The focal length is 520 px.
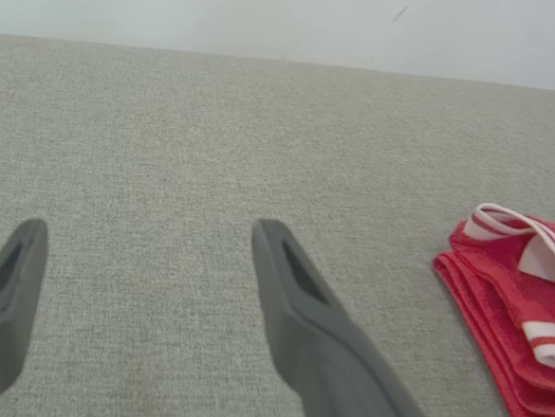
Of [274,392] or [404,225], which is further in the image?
[404,225]

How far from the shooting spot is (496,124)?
0.408 m

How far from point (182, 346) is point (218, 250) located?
2.00 inches

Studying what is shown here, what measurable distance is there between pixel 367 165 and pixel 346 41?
348 mm

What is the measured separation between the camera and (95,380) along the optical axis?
0.172 m

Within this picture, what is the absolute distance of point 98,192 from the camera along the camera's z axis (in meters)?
0.235

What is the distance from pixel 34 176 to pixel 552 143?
13.51 inches

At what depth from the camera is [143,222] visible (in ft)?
0.750

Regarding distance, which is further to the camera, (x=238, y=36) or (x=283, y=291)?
(x=238, y=36)

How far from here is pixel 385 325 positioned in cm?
22.7

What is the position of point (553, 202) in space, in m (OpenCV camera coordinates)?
(0.150, -0.004, 0.333)

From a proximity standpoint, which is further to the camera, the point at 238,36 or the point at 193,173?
the point at 238,36

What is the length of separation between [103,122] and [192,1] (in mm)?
307

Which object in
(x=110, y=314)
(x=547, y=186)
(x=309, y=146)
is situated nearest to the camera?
(x=110, y=314)

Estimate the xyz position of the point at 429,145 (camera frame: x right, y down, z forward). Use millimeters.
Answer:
(90, -40, 349)

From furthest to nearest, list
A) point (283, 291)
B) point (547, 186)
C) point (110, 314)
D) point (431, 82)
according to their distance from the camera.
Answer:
1. point (431, 82)
2. point (547, 186)
3. point (110, 314)
4. point (283, 291)

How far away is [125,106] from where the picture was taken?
0.984ft

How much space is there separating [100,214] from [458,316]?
0.519 feet

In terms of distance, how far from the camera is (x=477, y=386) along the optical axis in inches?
8.69

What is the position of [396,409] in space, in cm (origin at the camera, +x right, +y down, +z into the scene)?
(1.4, 2.4, 7.0)

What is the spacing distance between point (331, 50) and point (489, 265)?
42.4 cm

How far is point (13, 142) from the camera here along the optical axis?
24.7cm

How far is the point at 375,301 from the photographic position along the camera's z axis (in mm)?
235
